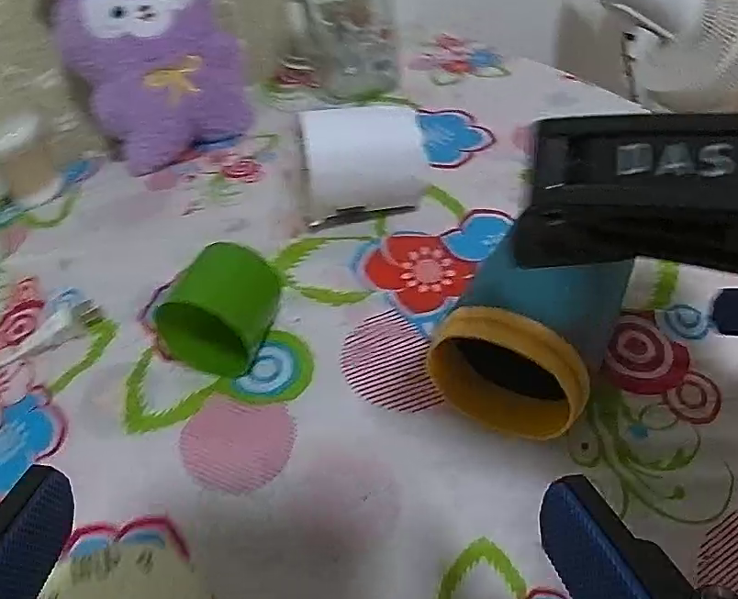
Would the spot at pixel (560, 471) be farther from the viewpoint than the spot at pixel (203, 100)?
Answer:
no
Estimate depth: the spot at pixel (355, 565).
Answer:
7.7 in
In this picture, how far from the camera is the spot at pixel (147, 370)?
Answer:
11.0 in
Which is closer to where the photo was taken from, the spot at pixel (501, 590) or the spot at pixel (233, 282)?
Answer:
the spot at pixel (501, 590)
